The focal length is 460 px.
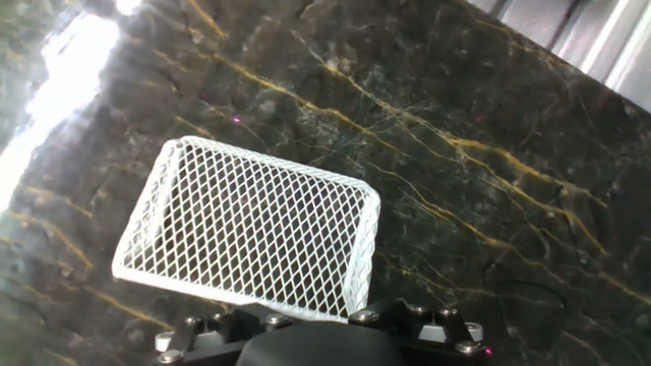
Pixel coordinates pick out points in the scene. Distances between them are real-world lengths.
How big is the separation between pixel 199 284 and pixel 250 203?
0.171 feet

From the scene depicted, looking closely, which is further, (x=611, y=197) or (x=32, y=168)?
(x=611, y=197)

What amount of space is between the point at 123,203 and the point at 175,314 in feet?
0.222

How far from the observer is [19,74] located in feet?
0.810

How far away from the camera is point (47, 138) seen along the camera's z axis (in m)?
0.249

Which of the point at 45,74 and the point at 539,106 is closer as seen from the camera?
the point at 45,74

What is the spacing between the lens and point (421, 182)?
26.5 centimetres

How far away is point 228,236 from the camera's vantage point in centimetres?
25.5

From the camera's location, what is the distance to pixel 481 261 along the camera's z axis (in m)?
0.269

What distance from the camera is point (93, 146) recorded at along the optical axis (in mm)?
251

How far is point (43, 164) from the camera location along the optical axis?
0.817 feet

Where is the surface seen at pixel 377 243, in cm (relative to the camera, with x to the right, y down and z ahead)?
(2.8, 3.7, 26.4)

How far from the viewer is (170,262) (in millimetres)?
254

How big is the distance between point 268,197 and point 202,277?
5.7 centimetres

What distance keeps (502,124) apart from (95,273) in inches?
9.61

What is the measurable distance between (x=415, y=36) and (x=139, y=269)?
0.202m

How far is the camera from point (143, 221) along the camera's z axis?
0.820 feet

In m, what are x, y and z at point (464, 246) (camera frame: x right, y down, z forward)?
(0.079, 0.039, 0.268)

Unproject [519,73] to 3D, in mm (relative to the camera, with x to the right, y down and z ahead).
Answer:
(110, -61, 268)

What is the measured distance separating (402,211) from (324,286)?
2.41 inches

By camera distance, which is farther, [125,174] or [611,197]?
[611,197]
